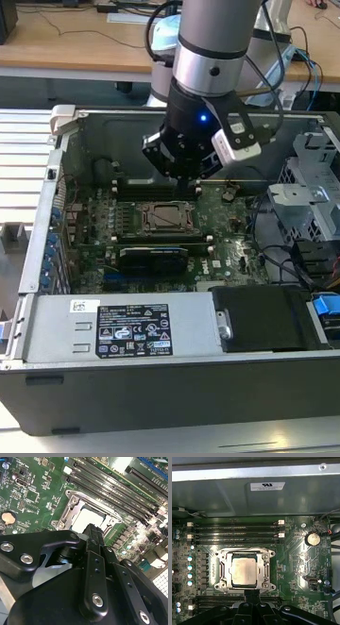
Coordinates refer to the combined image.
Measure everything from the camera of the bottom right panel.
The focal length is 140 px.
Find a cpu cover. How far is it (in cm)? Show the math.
Location: (223, 572)
Edges: (220, 570), (269, 570)
Apparent size = 269 − 220 = 49 px
True size ≈ 8.1 cm
Distance = focal length × true size ÷ apparent size = 140 × 8.1 ÷ 49 = 23.1 cm
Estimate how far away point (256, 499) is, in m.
0.16
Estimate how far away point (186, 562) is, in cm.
24.1
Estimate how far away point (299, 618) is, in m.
0.10
